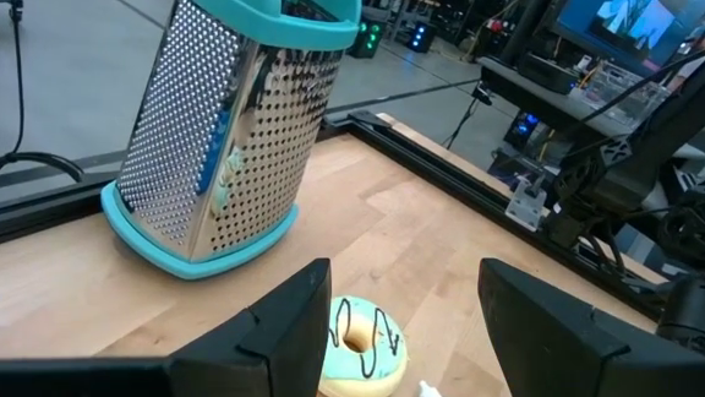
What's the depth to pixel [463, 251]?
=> The camera is 0.483 metres from pixel [463, 251].
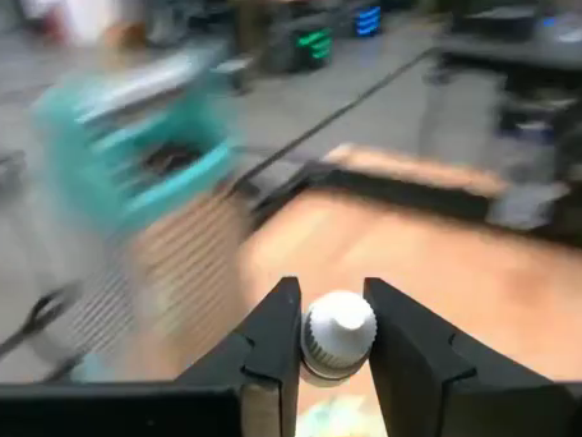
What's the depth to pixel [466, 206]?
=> The camera is 0.557 metres from pixel [466, 206].
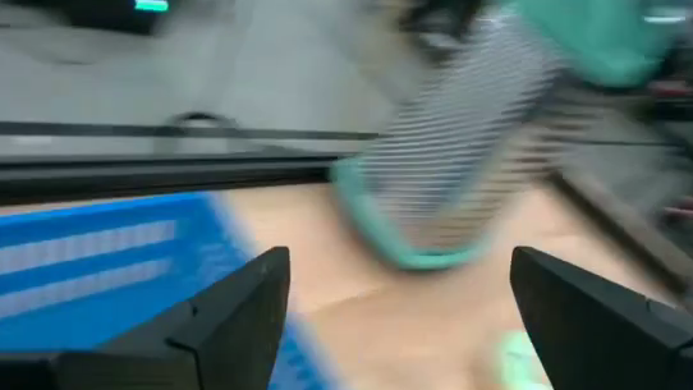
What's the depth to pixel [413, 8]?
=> The camera is 4.384 metres from pixel [413, 8].
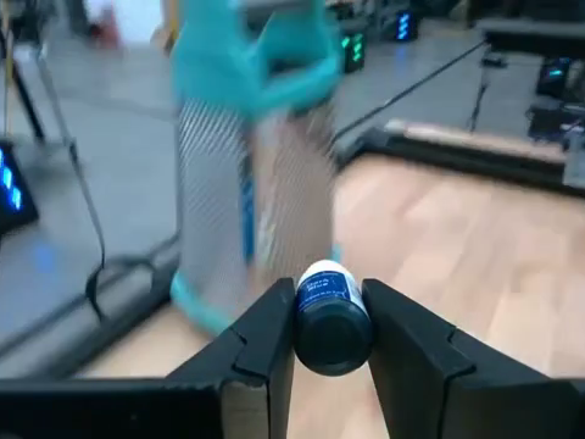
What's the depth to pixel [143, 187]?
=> The camera is 2.461 metres from pixel [143, 187].
